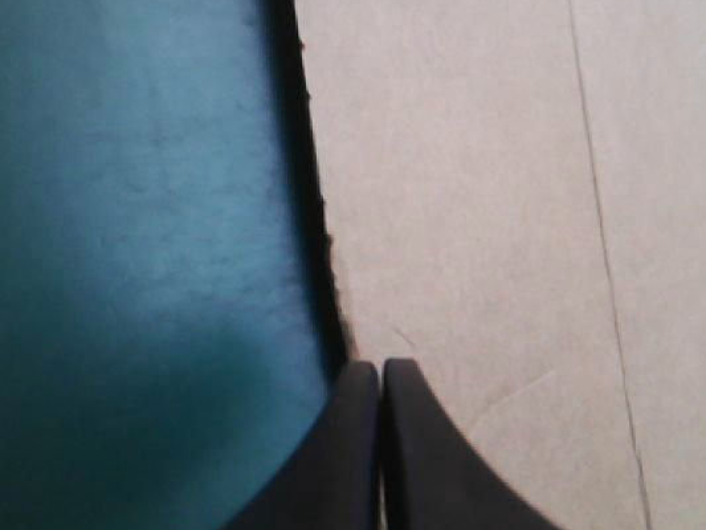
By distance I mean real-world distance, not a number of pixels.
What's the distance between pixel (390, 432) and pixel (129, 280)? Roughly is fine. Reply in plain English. 9cm or so.
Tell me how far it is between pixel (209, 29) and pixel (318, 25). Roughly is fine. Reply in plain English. 3cm or so.
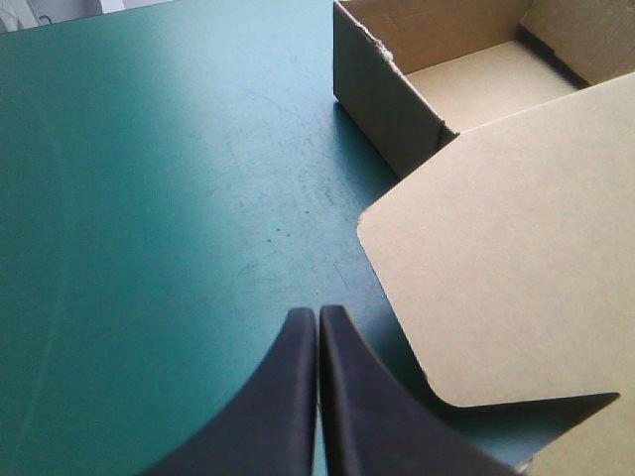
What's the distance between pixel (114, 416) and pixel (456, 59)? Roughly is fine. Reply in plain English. 48cm or so.
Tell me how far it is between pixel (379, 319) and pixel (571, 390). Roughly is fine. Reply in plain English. 15cm or so.
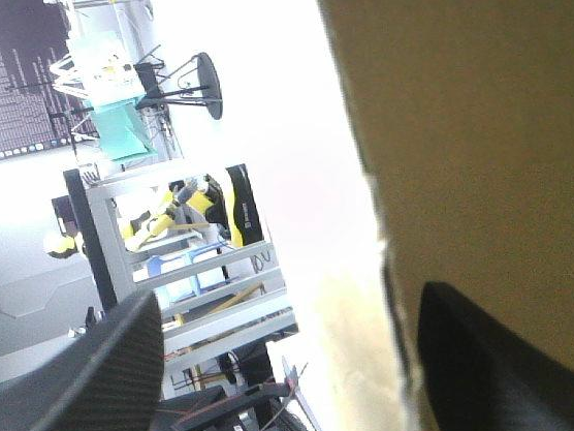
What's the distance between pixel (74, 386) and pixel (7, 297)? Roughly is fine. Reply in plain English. 483cm or so.
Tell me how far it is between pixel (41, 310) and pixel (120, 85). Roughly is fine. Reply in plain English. 205cm or so.
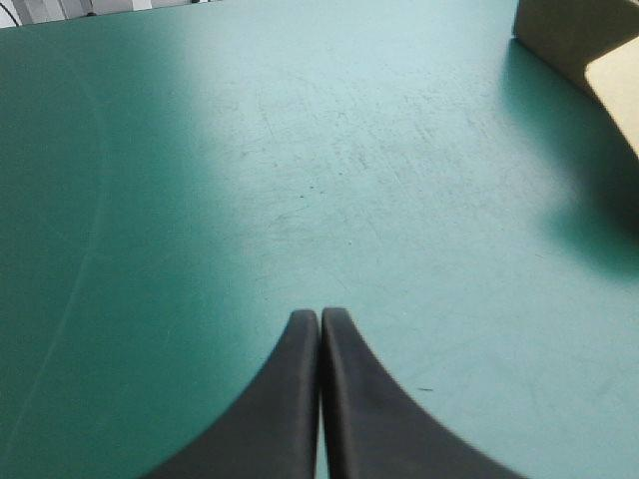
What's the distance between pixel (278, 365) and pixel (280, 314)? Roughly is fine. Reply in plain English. 23cm or so.
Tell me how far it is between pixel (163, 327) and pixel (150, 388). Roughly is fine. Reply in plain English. 4cm or so.
